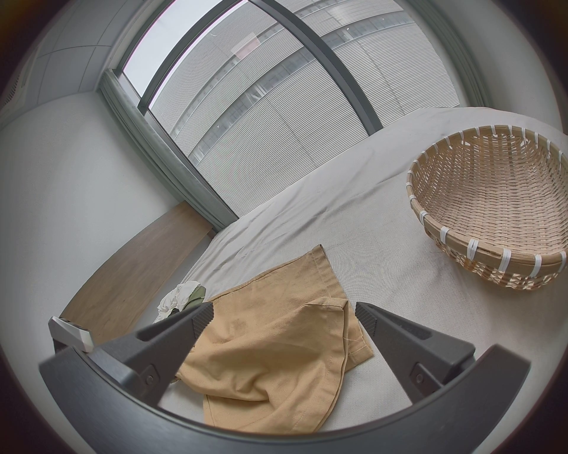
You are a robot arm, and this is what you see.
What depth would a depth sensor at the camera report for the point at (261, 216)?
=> Close to 900 mm.
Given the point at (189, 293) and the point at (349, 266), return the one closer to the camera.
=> The point at (349, 266) is nearer.
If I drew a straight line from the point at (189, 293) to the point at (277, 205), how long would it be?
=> roughly 616 mm
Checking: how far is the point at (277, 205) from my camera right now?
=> 851 mm, roughly.
